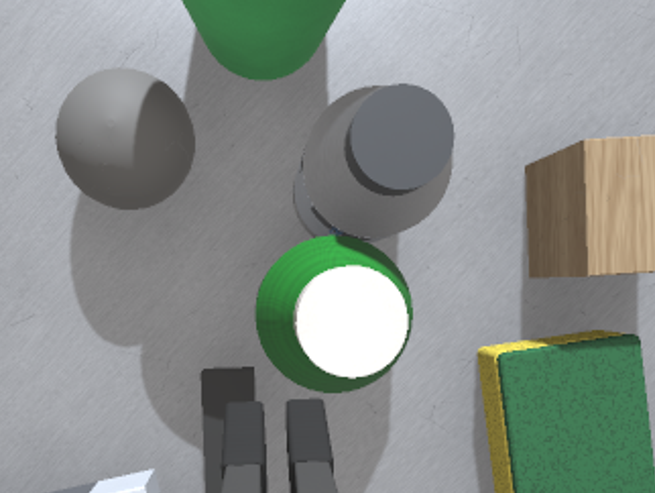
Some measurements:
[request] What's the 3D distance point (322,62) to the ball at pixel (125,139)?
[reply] 10.9 cm.
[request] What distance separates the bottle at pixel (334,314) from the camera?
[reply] 16.2 cm.
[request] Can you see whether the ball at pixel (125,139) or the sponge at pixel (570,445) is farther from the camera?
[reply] The sponge.
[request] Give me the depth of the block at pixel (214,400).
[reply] 26.6 cm.
